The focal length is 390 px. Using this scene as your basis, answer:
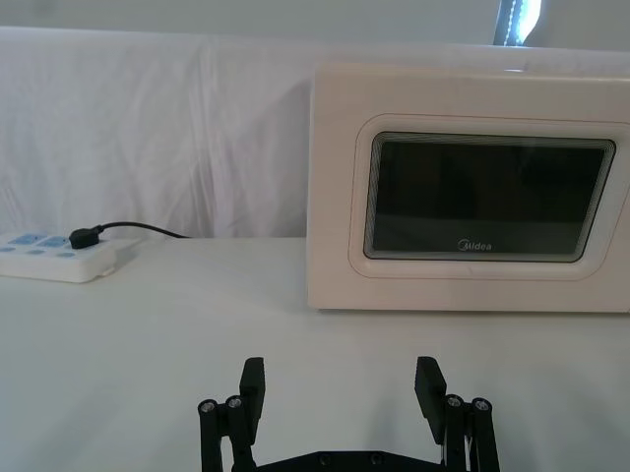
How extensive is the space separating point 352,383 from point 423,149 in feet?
0.698

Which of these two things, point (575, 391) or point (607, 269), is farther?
point (607, 269)

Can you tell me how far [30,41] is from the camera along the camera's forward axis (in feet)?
1.815

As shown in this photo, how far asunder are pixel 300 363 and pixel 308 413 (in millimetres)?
58

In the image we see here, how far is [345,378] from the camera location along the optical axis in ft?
1.091

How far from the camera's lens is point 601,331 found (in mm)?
407

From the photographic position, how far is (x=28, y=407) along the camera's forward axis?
11.53 inches

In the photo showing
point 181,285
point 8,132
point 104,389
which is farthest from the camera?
point 8,132

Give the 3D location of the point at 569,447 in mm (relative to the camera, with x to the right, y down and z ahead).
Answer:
(178, 151, 275)

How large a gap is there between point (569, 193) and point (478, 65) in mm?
351

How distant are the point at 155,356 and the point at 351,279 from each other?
198 mm

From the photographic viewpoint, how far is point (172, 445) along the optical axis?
26.7cm

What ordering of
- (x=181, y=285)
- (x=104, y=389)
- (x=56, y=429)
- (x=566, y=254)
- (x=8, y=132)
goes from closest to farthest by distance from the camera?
(x=56, y=429) → (x=104, y=389) → (x=566, y=254) → (x=181, y=285) → (x=8, y=132)

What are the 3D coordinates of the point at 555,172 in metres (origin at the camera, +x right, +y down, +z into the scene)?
(0.224, -0.060, 0.366)

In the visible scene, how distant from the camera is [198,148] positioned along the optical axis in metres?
0.630

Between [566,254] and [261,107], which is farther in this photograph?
[261,107]

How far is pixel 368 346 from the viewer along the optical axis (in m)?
0.374

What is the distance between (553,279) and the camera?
1.334 feet

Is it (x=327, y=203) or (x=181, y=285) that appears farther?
(x=181, y=285)

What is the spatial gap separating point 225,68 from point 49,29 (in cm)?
25.3

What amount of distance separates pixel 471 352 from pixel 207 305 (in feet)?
0.914

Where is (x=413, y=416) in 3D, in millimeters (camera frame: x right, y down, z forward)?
(73, 137, 296)

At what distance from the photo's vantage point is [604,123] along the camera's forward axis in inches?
13.55
